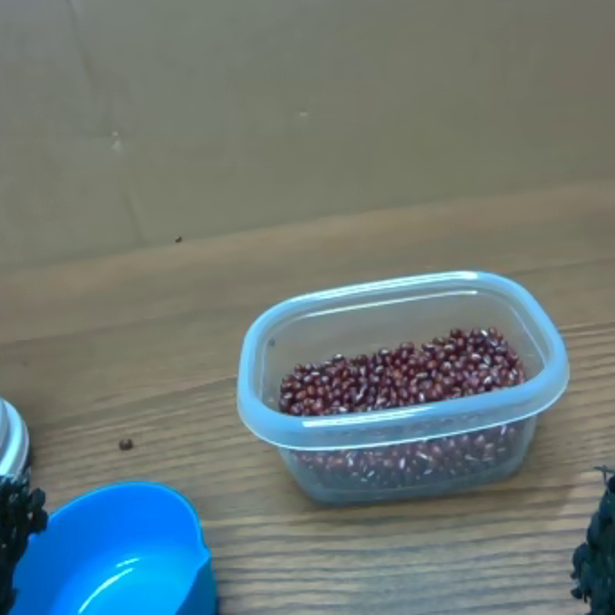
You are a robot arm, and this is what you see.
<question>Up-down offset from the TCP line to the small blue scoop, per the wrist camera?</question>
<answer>Down 17 centimetres.</answer>
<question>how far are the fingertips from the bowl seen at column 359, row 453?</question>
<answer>~18 centimetres.</answer>
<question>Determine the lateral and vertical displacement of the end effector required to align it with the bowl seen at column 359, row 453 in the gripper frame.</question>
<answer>Right 2 centimetres; down 11 centimetres.</answer>
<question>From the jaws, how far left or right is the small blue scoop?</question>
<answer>Left 10 centimetres.</answer>
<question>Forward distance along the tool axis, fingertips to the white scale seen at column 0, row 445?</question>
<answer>~20 centimetres.</answer>
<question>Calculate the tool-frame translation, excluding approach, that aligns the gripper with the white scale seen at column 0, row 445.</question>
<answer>Left 19 centimetres; down 16 centimetres.</answer>
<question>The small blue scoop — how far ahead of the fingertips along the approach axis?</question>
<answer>~13 centimetres.</answer>
